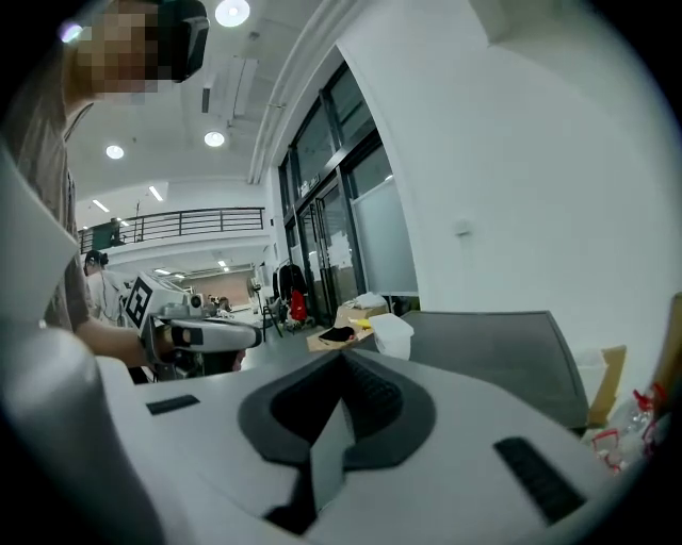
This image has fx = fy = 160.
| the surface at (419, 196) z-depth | 98 centimetres. |
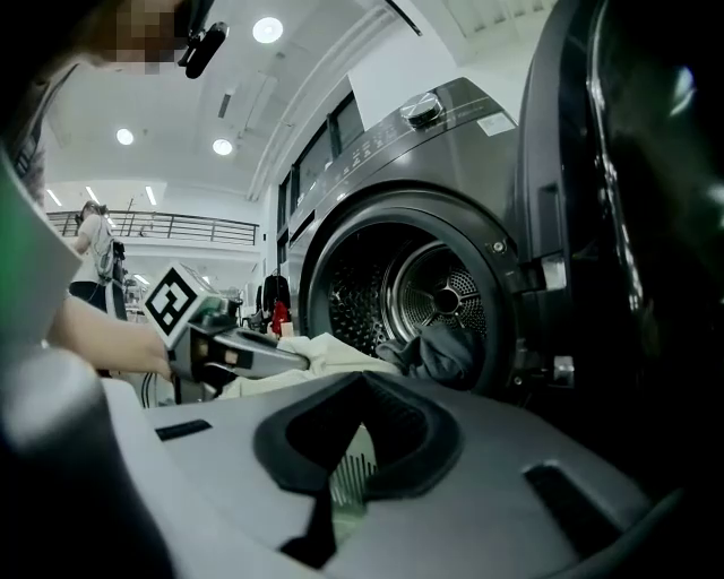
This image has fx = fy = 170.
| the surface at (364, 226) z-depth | 29 centimetres. |
